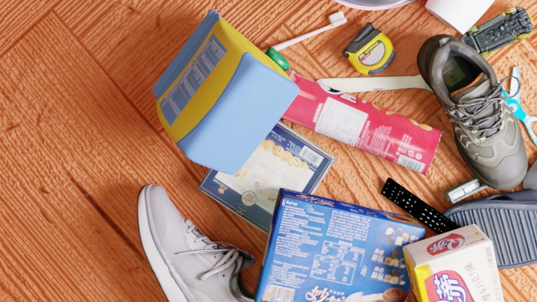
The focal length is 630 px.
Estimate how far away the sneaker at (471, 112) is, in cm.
84.0
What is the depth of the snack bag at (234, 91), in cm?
86.8
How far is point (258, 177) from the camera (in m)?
0.900
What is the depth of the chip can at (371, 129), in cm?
89.9
